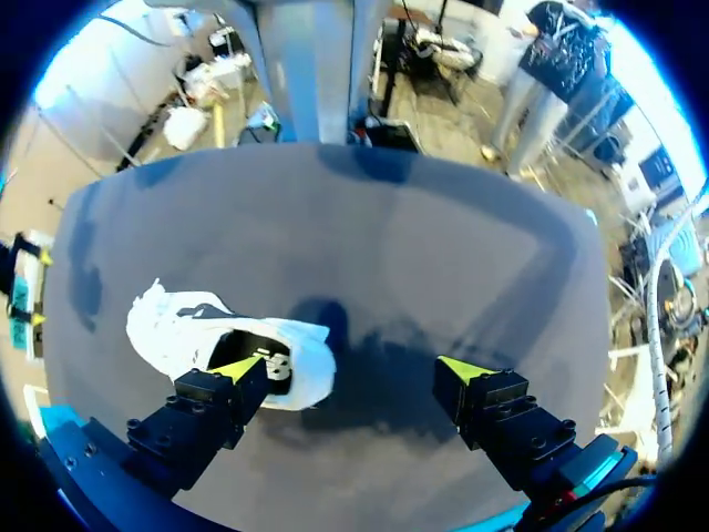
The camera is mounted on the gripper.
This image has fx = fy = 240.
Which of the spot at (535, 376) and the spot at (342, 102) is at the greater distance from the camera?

the spot at (342, 102)

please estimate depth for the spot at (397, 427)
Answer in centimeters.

roughly 23.8 cm

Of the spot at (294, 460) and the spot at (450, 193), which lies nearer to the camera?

the spot at (294, 460)

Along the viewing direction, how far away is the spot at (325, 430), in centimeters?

roughly 23.3 cm

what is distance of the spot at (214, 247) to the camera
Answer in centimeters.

roughly 28.3 cm

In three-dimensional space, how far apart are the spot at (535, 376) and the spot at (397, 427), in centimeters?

roughly 23.5 cm

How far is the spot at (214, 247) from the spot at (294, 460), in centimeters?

roughly 30.4 cm

